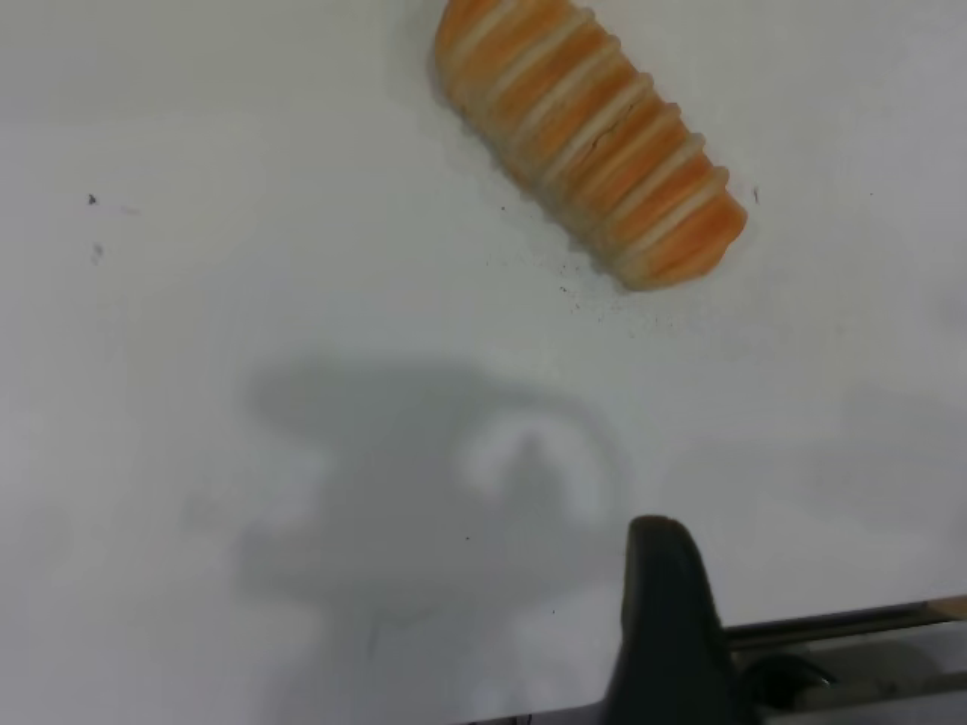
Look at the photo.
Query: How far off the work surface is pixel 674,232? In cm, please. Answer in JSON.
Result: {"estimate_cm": 4.1}
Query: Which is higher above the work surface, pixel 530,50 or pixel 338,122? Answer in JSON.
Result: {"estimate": "pixel 530,50"}
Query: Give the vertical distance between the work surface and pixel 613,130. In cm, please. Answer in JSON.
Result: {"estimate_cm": 4.2}
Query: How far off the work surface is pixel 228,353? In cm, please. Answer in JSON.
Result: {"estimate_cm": 0.0}
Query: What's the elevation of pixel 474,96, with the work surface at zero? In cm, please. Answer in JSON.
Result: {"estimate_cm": 2.8}
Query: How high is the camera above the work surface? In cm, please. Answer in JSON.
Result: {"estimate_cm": 38.4}
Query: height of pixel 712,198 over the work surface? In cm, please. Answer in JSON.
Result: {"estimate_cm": 3.9}
